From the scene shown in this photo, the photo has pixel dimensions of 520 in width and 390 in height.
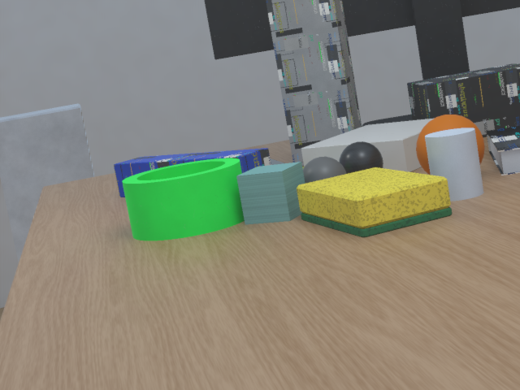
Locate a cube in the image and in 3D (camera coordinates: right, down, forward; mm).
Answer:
(270, 192), at (9, -2, 816)

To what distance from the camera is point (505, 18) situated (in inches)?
186.68

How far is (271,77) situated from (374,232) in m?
3.545

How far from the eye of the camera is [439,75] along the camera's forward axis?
1.236 meters

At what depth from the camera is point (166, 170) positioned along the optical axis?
35.40 inches

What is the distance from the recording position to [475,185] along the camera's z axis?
2.562ft

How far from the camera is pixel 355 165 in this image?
90.1cm

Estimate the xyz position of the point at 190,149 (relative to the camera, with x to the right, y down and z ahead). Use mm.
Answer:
(-277, -183, 4074)

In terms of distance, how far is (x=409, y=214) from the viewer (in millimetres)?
716

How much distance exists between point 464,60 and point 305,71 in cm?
24.2

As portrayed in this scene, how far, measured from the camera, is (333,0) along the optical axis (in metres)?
1.075

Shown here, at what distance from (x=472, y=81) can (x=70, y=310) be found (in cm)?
59.1

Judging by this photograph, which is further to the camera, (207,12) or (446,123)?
(207,12)

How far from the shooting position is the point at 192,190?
2.682 ft

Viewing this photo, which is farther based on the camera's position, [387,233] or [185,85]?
[185,85]

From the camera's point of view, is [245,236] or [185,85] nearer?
[245,236]

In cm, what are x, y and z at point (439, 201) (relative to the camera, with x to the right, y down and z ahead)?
(12.7, 0.5, 72.4)

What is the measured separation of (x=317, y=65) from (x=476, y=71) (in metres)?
0.184
